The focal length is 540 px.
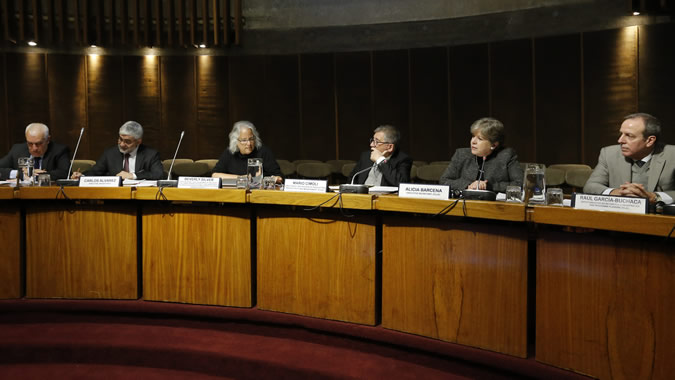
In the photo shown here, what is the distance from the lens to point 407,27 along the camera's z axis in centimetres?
697

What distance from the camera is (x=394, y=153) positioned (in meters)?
3.65

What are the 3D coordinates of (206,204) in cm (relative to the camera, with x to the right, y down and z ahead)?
(-66, 7, 271)

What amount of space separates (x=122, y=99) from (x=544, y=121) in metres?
5.51

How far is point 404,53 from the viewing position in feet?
23.0

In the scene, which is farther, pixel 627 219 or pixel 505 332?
pixel 505 332

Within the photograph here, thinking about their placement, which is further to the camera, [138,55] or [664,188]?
[138,55]

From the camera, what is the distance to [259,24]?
7.45 m

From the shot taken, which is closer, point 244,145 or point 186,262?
point 186,262

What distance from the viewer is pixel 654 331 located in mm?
1674

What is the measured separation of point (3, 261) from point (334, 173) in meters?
4.76

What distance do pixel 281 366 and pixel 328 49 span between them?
5.67 metres

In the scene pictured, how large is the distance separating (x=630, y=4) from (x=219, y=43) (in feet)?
16.1

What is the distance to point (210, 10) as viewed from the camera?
755 cm

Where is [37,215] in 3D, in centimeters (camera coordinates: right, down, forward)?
(-159, 13, 285)

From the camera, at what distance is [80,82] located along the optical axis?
23.9 feet

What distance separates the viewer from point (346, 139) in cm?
734

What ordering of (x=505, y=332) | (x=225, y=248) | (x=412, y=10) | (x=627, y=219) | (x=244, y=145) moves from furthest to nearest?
1. (x=412, y=10)
2. (x=244, y=145)
3. (x=225, y=248)
4. (x=505, y=332)
5. (x=627, y=219)

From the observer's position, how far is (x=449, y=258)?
215 centimetres

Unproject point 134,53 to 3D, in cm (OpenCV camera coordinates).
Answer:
(-277, -186, 736)

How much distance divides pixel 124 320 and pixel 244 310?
0.67 meters

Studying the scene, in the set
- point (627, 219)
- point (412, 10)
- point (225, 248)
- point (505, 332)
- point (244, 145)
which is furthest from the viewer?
point (412, 10)

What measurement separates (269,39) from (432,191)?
5.72 meters
